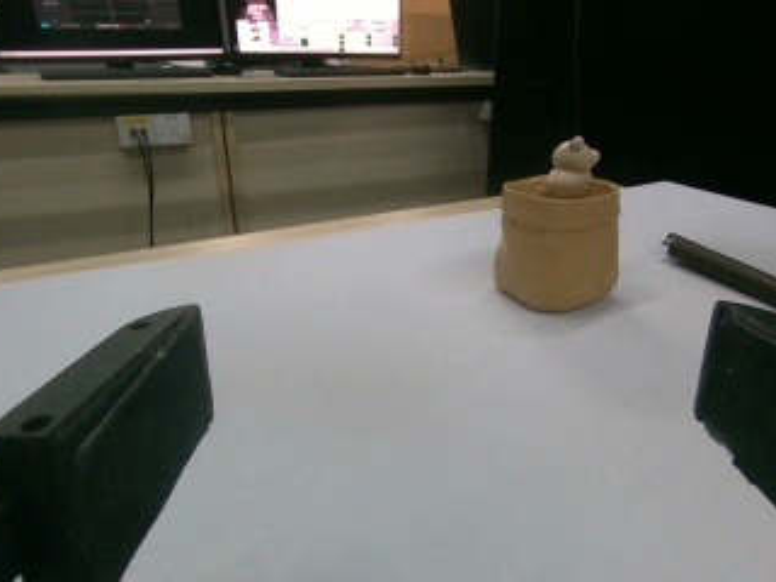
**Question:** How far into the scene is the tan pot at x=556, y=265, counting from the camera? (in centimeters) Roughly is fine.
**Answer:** 33 centimeters.

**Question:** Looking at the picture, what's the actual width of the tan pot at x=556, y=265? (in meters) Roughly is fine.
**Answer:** 0.08 meters.

